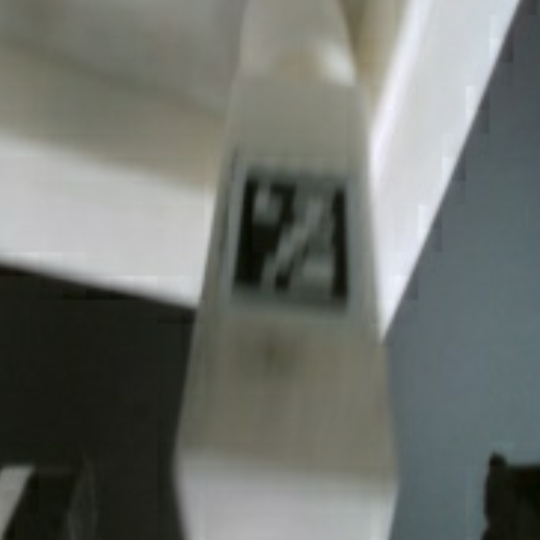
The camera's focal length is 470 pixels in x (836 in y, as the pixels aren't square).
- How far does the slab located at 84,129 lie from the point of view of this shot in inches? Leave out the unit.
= 5.2
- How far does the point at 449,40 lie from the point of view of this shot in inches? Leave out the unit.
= 4.8
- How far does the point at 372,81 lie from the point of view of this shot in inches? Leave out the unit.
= 5.2
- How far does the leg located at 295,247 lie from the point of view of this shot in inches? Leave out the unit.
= 3.5
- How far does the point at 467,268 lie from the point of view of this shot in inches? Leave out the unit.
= 7.8
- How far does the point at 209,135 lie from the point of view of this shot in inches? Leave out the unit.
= 5.8
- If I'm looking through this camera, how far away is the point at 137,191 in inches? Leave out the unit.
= 5.2
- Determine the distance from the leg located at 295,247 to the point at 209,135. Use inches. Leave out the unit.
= 2.6
